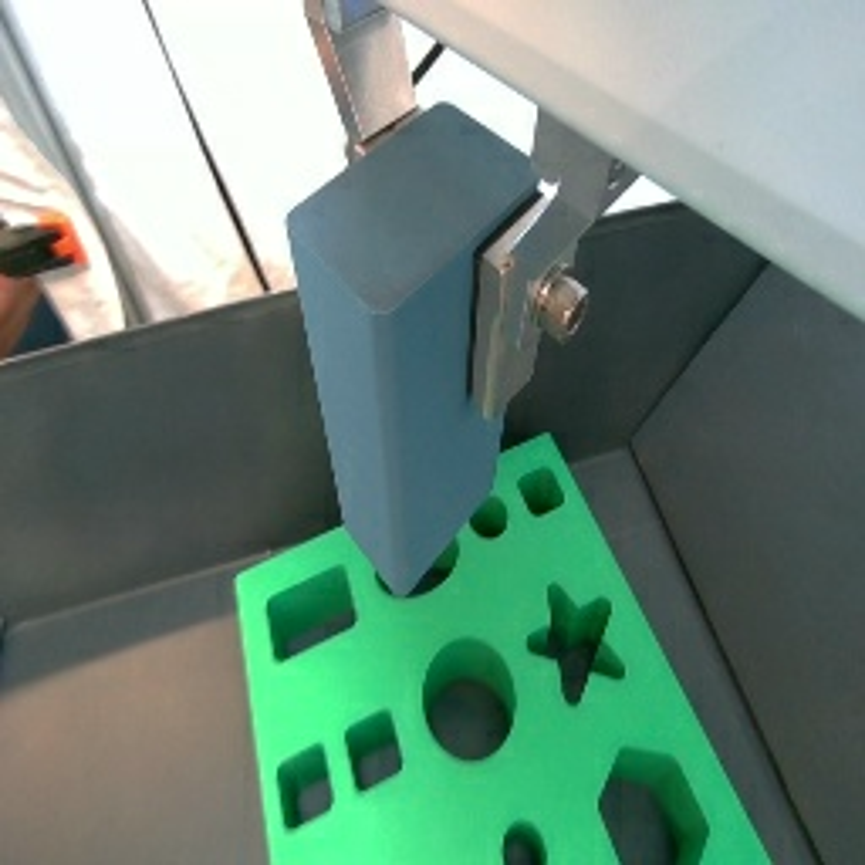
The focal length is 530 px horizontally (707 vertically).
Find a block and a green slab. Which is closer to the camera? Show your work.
Block: pixel (386, 251), depth: about 11.0 cm
Green slab: pixel (339, 711), depth: about 29.8 cm
Compare the depths: 11.0 < 29.8
Closer: block
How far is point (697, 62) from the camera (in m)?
0.062
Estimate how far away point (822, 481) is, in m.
0.316
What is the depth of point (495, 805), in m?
0.271
